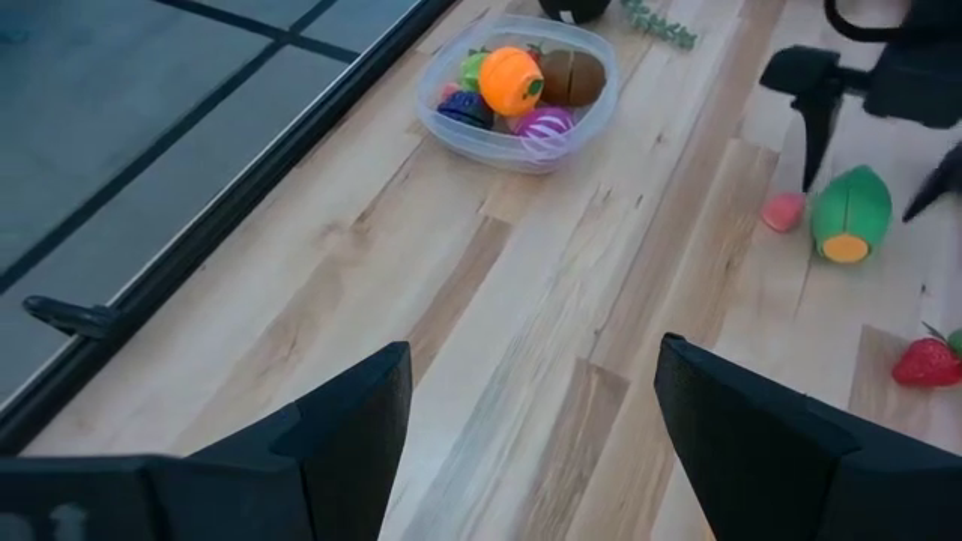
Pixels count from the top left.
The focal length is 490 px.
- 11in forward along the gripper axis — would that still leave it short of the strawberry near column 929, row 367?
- no
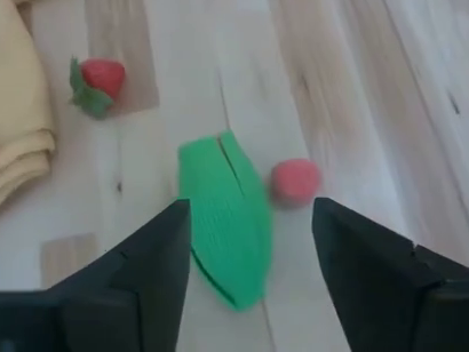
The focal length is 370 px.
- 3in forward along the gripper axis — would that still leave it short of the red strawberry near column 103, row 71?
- yes
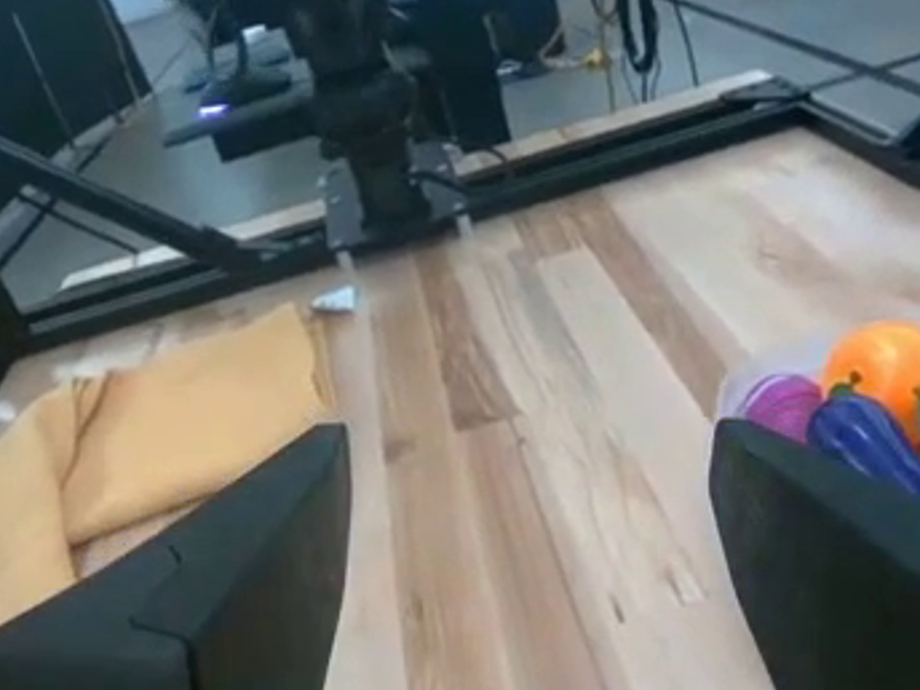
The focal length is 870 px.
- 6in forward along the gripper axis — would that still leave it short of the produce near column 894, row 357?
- yes
